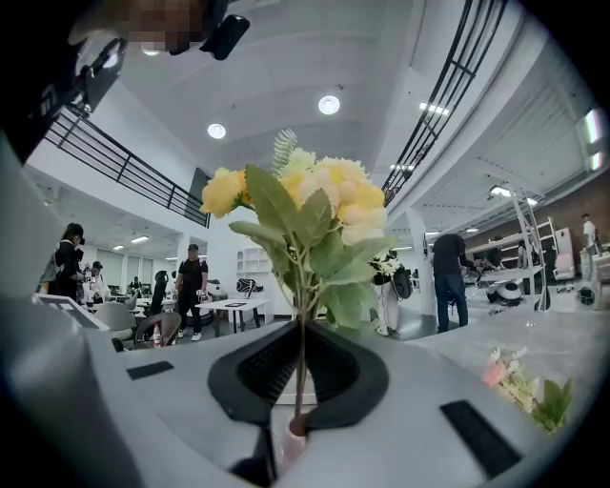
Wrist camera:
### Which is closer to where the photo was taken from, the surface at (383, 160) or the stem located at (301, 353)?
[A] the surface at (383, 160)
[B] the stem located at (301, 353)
B

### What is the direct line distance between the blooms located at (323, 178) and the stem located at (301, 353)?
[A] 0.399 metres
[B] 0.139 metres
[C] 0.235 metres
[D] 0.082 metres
B

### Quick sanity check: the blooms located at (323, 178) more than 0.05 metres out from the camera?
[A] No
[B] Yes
B

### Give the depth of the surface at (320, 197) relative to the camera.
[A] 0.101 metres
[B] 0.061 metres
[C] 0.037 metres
A

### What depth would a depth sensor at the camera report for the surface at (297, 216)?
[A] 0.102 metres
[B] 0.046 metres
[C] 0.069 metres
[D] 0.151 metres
A

